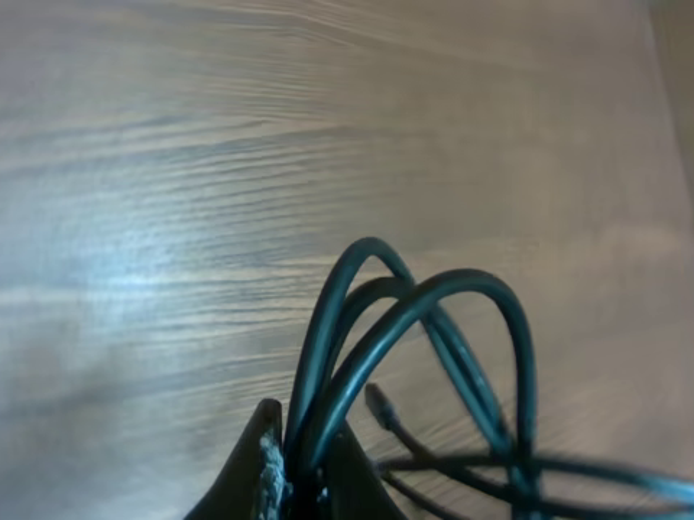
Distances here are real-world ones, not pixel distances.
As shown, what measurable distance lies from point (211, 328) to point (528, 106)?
0.461m

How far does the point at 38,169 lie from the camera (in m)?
0.296

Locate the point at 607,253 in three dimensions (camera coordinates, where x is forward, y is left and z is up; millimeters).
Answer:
(620, -329, 8)

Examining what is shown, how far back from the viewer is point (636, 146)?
0.697m

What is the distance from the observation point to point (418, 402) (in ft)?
1.417

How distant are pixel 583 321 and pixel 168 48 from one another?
1.726 feet

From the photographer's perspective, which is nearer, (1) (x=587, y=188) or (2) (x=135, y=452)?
(2) (x=135, y=452)

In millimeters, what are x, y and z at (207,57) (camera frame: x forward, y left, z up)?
(371, 113, 164)

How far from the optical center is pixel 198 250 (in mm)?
345

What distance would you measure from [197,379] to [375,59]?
0.340m

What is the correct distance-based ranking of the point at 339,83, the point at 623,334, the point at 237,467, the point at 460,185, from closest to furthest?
1. the point at 237,467
2. the point at 339,83
3. the point at 460,185
4. the point at 623,334

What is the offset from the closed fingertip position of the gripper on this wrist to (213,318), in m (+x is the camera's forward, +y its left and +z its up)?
(0.249, 0.091, -0.010)

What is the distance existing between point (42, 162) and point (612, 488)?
65.4 centimetres

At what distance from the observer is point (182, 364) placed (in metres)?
0.327

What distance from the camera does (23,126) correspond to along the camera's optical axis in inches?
11.60

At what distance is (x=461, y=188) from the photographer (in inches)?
19.68

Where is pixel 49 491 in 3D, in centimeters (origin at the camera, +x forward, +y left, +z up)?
(27.4, 18.4, -14.4)

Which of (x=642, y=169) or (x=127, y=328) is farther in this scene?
(x=642, y=169)

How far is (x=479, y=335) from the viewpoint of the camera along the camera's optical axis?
0.482 meters

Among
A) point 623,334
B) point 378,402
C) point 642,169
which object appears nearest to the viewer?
point 378,402

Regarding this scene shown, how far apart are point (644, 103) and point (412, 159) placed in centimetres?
47.2

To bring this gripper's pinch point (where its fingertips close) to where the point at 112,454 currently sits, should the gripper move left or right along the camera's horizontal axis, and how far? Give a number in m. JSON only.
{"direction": "left", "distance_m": 0.146}

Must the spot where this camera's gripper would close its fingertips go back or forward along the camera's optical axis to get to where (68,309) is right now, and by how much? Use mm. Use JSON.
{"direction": "forward", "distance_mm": 199}

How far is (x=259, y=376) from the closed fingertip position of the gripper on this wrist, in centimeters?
27.4

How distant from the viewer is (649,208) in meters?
0.690
